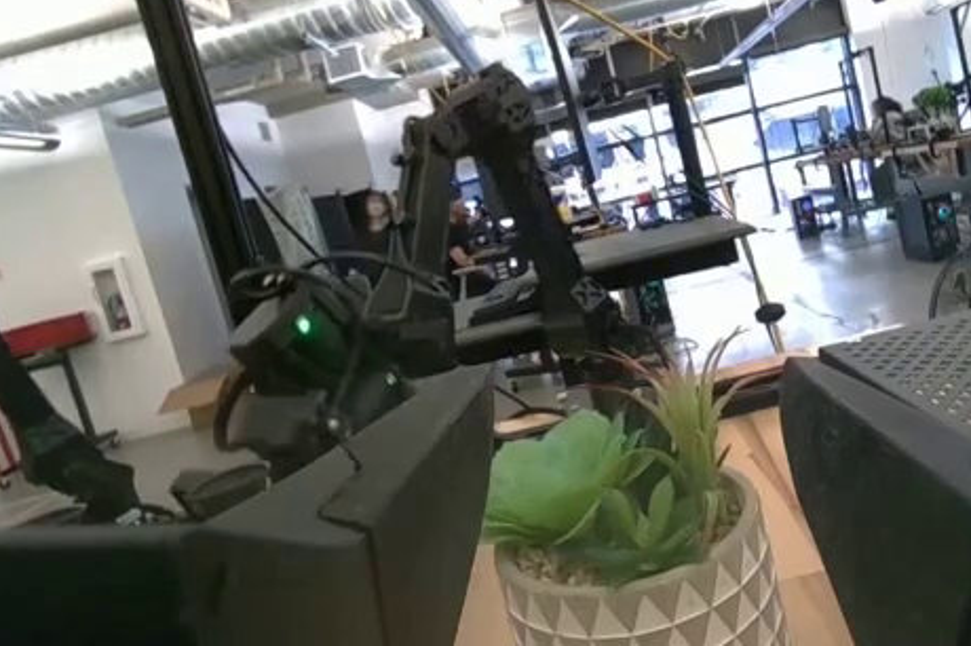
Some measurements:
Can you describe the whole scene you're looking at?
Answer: A potted arrangement of succulents sits on a wooden surface between my dark gripper jaws. Behind it is a black robot arm with a green light, in a bright workshop with exposed ducts and large windows. People, desks and computers are visible in the background.
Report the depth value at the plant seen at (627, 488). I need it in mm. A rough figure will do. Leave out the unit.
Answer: 312
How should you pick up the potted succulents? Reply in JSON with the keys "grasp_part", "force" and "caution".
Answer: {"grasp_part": "sides of the pot", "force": "gentle but firm", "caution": "keep the pot upright and avoid squeezing the leaves"}
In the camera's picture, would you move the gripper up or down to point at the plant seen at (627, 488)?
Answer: down
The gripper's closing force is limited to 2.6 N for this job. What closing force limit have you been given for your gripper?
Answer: My gripper's closing force is limited to 2.6 N.
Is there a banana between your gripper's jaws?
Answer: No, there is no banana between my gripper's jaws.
